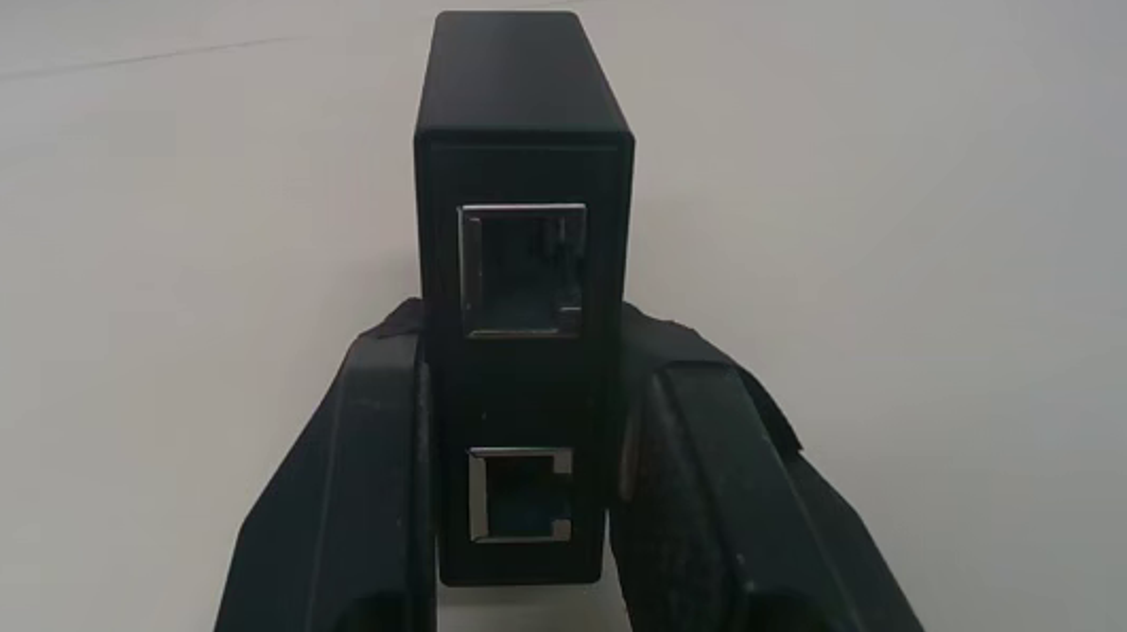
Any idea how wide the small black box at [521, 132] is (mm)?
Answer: It's about 19 mm across.
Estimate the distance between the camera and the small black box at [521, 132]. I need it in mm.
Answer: I'd say 77 mm.
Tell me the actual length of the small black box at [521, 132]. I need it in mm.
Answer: Around 69 mm long.
